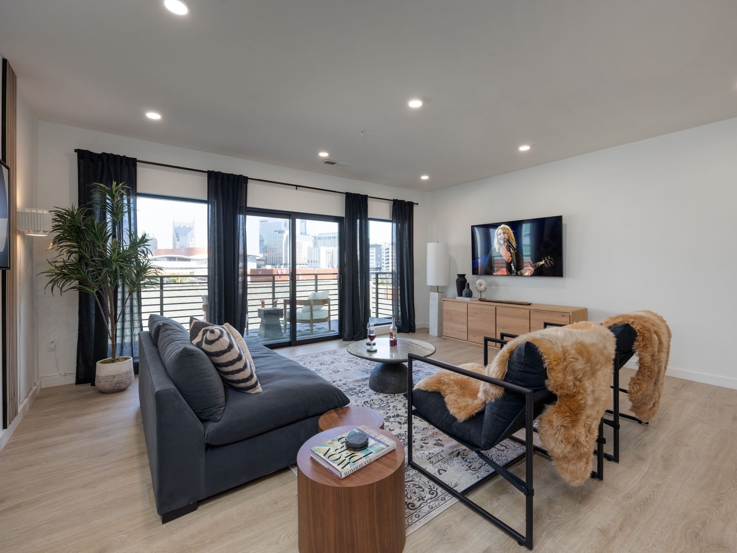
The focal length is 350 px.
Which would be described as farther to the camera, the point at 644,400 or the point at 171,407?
the point at 644,400

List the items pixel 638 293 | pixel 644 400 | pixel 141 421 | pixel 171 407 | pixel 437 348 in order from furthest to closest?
pixel 437 348
pixel 638 293
pixel 141 421
pixel 644 400
pixel 171 407

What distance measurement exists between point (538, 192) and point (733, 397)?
9.93ft

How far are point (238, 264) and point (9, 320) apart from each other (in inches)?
86.3

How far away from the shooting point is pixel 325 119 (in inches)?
133

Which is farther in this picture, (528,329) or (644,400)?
(528,329)

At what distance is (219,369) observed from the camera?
6.68ft

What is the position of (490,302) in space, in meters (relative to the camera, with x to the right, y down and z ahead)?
(1.81, 0.38, 5.06)

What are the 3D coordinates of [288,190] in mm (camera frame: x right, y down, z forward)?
(-1149, -1240, 5063)

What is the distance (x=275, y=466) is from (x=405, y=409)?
50.6 inches

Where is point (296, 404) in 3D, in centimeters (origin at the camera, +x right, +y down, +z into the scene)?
(-41, 74, 203)

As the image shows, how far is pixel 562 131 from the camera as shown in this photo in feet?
11.7

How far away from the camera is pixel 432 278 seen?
5890 mm

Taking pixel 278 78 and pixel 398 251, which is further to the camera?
pixel 398 251

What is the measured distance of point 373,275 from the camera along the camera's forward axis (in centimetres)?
605

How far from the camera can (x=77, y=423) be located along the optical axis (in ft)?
9.05

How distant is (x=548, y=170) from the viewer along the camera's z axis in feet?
15.4

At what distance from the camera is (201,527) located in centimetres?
164

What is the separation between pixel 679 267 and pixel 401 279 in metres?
3.71

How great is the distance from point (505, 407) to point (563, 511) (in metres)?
0.68

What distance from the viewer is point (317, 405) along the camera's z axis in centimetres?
211

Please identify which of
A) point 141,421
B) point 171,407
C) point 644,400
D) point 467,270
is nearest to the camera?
point 171,407

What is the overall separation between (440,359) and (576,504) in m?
2.59
